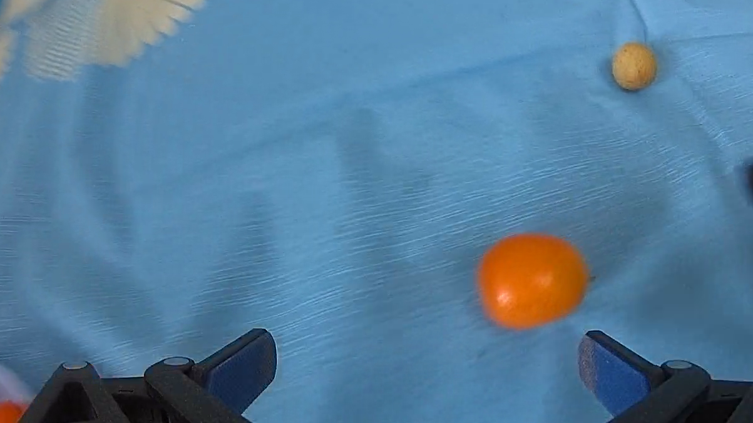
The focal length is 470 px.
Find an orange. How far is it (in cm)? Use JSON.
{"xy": [531, 279], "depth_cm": 15.4}
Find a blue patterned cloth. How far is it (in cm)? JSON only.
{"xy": [271, 76], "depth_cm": 23.5}
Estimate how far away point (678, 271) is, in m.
0.174
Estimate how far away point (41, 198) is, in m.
0.206
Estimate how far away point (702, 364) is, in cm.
15.6
